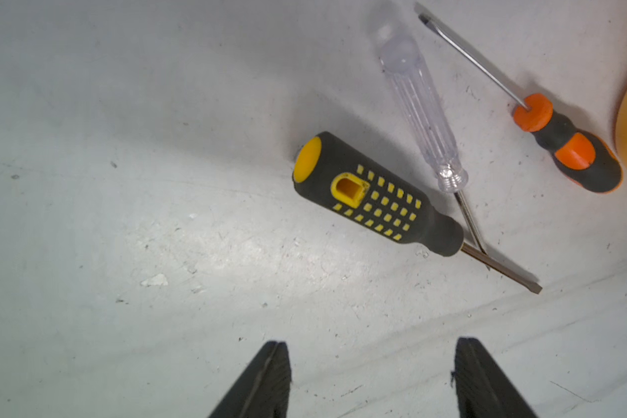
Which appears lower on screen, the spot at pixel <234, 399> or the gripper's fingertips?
The spot at pixel <234, 399>.
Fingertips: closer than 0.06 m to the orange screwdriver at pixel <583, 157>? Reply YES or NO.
NO.
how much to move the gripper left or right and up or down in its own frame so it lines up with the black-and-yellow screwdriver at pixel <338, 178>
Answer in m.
0.009 m to the left, 0.027 m up.
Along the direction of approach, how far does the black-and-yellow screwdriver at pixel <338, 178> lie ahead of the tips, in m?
About 0.046 m.
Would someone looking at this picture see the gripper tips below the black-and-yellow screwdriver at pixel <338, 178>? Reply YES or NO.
YES.
